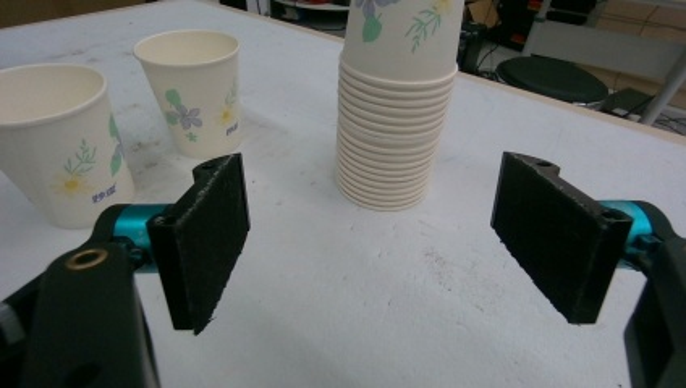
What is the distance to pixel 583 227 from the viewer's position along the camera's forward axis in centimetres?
7.0

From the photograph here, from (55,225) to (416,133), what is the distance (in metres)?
0.231

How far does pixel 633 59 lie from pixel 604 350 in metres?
1.876

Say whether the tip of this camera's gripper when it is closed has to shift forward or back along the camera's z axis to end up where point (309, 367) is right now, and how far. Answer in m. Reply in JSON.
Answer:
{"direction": "forward", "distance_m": 0.052}

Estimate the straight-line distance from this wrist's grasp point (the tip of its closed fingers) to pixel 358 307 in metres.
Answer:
0.095

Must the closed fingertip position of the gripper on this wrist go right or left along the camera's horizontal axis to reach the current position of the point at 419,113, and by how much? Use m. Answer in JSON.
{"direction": "right", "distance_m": 0.035}

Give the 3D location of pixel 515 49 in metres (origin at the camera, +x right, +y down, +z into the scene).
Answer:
(1.303, -1.090, 2.641)

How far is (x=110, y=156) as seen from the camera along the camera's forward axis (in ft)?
0.691

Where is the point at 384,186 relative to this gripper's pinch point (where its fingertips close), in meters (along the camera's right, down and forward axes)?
(0.019, -0.011, 0.122)

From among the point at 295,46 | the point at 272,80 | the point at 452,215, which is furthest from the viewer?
the point at 295,46

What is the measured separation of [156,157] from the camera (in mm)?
279

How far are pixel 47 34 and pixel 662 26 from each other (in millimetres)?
2252

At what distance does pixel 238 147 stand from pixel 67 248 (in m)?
0.136

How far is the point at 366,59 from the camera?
19.0 centimetres

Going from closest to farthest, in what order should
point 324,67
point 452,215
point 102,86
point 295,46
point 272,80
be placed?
point 102,86, point 452,215, point 272,80, point 324,67, point 295,46

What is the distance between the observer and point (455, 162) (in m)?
0.299

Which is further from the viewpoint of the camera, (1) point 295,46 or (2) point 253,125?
(1) point 295,46

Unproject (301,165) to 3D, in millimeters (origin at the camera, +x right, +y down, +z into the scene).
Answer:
(-33, -22, 282)

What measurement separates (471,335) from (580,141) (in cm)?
25.8

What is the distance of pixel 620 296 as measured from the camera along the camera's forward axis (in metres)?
0.206

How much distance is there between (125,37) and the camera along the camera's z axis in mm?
479

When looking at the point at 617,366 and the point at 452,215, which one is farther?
the point at 452,215

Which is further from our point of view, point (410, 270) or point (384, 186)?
point (384, 186)

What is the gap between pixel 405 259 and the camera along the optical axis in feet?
0.711

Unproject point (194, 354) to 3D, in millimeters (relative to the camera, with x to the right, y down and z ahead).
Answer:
(-70, 77, 165)

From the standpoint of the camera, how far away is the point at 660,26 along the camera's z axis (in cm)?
161.1

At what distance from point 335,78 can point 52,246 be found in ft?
1.029
